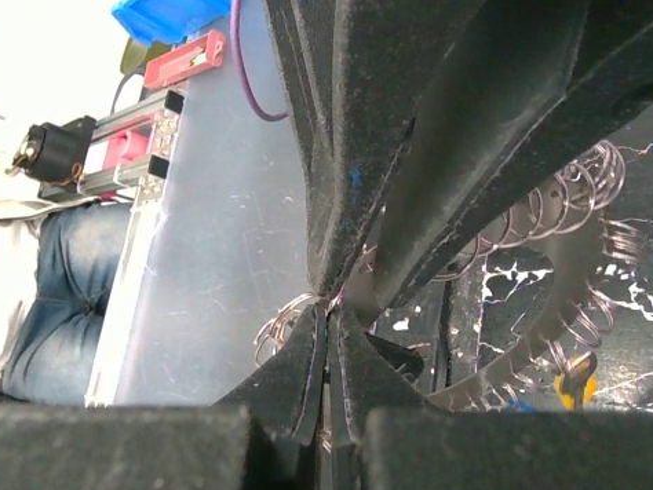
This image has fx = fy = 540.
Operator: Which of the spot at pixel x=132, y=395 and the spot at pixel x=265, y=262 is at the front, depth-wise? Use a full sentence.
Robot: For the spot at pixel x=132, y=395 versus the spot at pixel x=265, y=262, closer to the camera is the spot at pixel x=265, y=262.
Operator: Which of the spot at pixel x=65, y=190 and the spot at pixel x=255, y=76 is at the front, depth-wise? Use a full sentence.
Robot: For the spot at pixel x=65, y=190 versus the spot at pixel x=255, y=76, closer to the camera is the spot at pixel x=255, y=76.
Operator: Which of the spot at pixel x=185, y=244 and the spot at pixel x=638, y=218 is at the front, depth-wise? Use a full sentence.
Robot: For the spot at pixel x=185, y=244 versus the spot at pixel x=638, y=218, closer to the camera is the spot at pixel x=638, y=218.
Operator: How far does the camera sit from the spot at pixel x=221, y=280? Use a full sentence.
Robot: The distance between the lens and the spot at pixel x=221, y=280 is 65.1 cm.
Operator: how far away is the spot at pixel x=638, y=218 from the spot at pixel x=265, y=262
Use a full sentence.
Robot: The actual distance between the spot at pixel x=265, y=262 and the spot at pixel x=638, y=218 is close to 37.5 cm.
